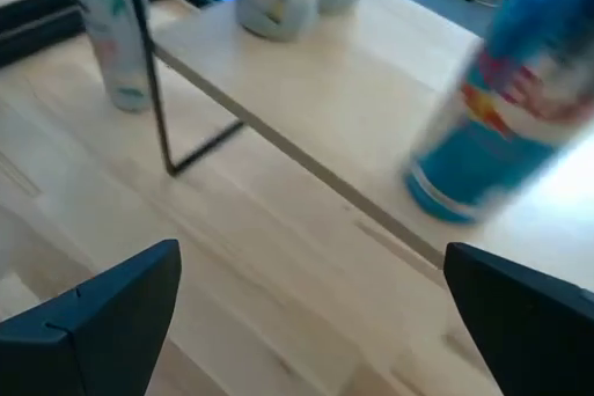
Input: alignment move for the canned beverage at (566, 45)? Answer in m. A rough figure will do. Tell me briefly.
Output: I'd say 0.07 meters to the right and 0.06 meters up.
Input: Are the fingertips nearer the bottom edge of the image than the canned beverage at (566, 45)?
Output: Yes.
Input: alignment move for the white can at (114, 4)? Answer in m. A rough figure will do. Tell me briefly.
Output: I'd say 0.15 meters to the left and 0.09 meters up.
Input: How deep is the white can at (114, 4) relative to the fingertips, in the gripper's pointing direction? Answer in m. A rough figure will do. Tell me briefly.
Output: I'd say 0.24 meters.
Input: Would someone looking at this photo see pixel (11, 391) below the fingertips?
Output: Yes.
